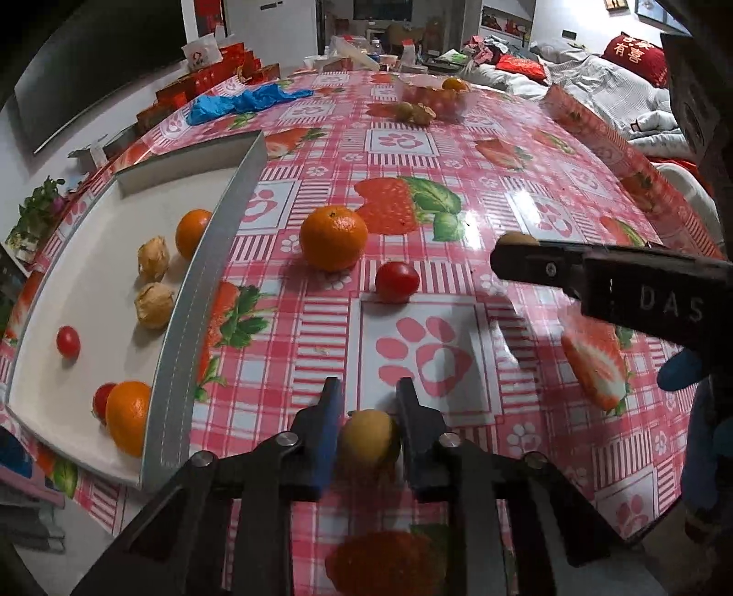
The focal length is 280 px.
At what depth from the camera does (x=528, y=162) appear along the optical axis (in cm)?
26.3

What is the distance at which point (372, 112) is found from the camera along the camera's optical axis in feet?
1.060

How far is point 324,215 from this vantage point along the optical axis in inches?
5.75

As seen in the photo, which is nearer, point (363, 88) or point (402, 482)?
point (402, 482)

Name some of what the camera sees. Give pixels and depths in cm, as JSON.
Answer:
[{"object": "small yellow-brown fruit", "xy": [369, 438], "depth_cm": 9.5}, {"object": "grey wall", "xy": [197, 294], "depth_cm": 13.0}, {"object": "cherry tomato", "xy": [396, 281], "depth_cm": 14.4}]

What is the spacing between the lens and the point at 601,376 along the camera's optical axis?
12.7cm

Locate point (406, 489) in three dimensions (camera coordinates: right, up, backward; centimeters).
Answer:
(1.6, -7.5, -10.4)

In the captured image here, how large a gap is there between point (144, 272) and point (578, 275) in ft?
0.758

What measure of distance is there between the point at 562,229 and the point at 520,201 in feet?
0.151

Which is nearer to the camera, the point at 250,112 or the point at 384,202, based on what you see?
the point at 384,202

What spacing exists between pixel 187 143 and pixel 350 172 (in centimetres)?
30.2

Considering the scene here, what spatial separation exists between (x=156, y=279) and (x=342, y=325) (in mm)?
136

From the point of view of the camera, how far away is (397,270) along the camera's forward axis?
14.5cm

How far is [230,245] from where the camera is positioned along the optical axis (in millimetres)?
175

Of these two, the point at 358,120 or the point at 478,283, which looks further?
the point at 358,120

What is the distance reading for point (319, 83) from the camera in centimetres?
44.4

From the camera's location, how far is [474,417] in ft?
0.400

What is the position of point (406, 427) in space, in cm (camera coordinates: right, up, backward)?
(1.3, -3.8, -8.9)
